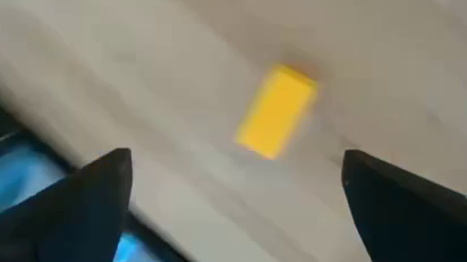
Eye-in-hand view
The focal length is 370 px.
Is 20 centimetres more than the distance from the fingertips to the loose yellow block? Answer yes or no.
yes

